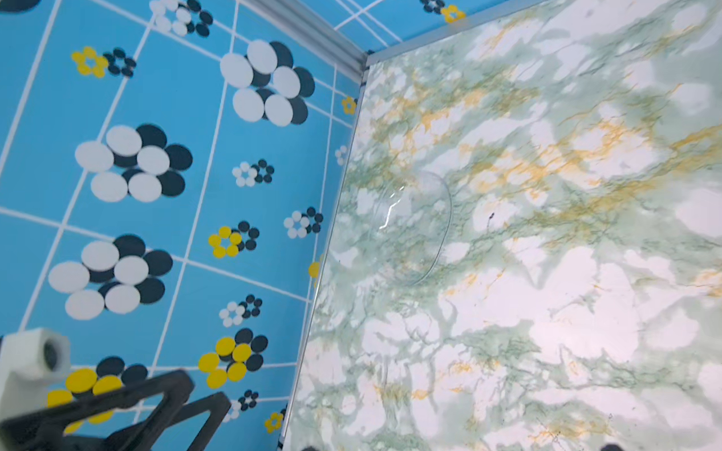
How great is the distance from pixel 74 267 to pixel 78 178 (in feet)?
0.322

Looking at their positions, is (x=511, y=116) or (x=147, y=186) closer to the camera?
(x=511, y=116)

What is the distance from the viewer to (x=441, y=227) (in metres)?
0.458

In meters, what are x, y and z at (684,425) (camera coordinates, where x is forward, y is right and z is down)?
(0.226, 0.234, 0.136)

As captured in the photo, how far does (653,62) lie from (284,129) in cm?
52.0

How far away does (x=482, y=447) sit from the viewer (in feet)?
1.124

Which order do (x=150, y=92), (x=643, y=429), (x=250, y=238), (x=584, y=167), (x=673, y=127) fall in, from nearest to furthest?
(x=643, y=429)
(x=673, y=127)
(x=584, y=167)
(x=150, y=92)
(x=250, y=238)

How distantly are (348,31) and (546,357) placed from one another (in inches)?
22.26

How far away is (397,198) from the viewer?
1.761 feet

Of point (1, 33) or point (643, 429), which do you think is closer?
point (643, 429)

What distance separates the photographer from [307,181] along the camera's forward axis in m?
0.690

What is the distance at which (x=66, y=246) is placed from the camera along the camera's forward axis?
534mm

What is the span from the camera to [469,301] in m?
0.399

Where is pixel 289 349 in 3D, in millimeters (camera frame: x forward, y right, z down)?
(687, -112, 200)

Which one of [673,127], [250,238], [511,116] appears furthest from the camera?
[250,238]

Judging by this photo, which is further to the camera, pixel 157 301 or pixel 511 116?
pixel 157 301

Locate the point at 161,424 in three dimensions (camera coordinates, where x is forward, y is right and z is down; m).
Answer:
(0.255, -0.114, 0.112)

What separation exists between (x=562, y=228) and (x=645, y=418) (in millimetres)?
166

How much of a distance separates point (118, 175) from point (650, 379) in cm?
61.8

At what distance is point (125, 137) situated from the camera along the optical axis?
1.833 ft

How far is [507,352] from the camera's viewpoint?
347mm

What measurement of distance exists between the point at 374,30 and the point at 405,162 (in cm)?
23.1

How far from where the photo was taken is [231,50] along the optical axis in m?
0.620
